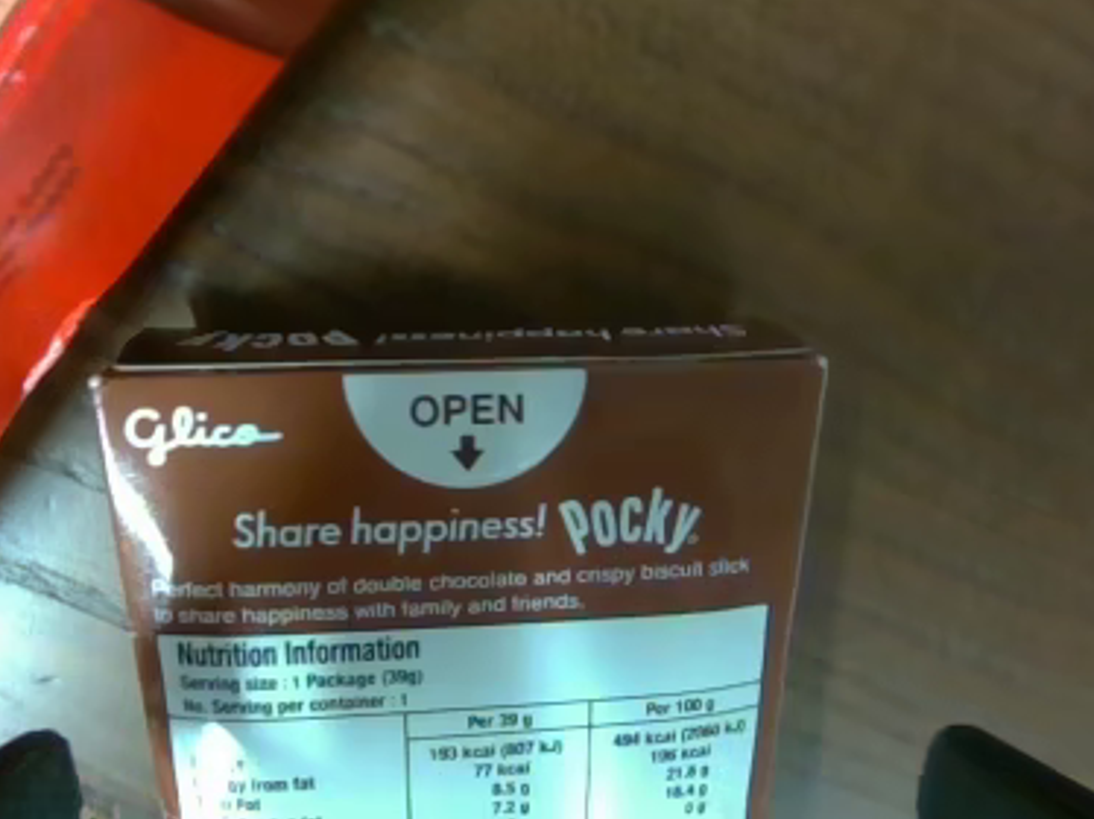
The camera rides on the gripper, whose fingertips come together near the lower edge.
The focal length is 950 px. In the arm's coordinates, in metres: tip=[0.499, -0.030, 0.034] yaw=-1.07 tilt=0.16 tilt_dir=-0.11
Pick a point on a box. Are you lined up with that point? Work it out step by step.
Box: at (457, 522)
Spot straight below the gripper: (472, 721)
Error right in the picture ≈ -0.001 m
Error up in the picture ≈ 0.025 m
Picture right, in the arm's axes = (cos(yaw), sin(yaw)) = (cos(-1.07), sin(-1.07)) = (0.480, -0.877)
Picture up, in the arm's axes = (-sin(yaw), cos(yaw)) = (0.877, 0.480)
Move = error right × picture right + error up × picture up = -0.001 × (0.480, -0.877) + 0.025 × (0.877, 0.480) = (0.021, 0.013) m
Target = tip + move = (0.499, -0.030) + (0.021, 0.013) = (0.520, -0.017) m
Distance to move = √(0.021² + 0.013²) = 0.025 m
Lined up (within 0.02 m)? 0.025 ≥ 0.02, so no
